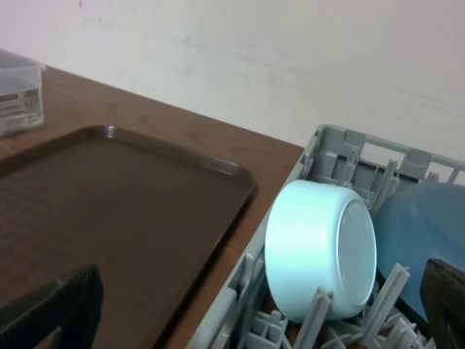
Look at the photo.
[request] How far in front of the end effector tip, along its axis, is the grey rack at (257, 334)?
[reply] about 11.0 centimetres
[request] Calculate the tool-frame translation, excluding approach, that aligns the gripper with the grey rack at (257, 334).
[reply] left 0.4 centimetres / down 16.1 centimetres
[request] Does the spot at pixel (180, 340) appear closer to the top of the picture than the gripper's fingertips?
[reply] no
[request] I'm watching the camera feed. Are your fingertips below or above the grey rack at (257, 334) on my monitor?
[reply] above
